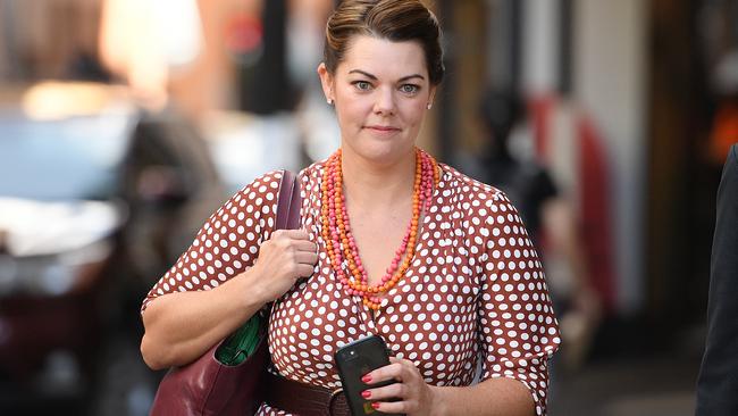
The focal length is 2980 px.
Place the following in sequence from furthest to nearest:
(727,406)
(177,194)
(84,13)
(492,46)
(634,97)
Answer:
(84,13)
(492,46)
(634,97)
(177,194)
(727,406)

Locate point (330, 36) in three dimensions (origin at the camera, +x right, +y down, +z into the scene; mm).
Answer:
(-84, -379, 6625)

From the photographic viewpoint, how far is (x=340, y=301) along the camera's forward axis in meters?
6.46

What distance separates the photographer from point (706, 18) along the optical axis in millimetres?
20766

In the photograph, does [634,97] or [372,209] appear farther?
[634,97]

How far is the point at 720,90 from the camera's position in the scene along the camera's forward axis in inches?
814

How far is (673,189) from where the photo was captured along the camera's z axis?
68.4ft

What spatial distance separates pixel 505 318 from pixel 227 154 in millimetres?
19741

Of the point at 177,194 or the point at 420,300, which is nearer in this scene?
the point at 420,300

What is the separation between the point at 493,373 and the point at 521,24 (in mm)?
19146

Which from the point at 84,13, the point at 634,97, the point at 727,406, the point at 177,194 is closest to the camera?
the point at 727,406

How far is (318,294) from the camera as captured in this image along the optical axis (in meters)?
6.50

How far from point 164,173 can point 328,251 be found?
10.3 m

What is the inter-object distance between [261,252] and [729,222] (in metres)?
1.06

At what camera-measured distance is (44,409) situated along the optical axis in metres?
13.8

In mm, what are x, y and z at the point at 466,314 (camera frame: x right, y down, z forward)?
(210, 230, 6461)

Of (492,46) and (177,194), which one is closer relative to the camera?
(177,194)

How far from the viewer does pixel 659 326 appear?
69.3 ft

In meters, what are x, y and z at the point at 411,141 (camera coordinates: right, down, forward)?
(0.09, -0.15, 6.58)

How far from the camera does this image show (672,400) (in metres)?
18.0

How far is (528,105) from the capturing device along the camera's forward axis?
79.6 feet

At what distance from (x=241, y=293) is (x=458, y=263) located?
18.8 inches

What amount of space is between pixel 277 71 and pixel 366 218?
19766 mm
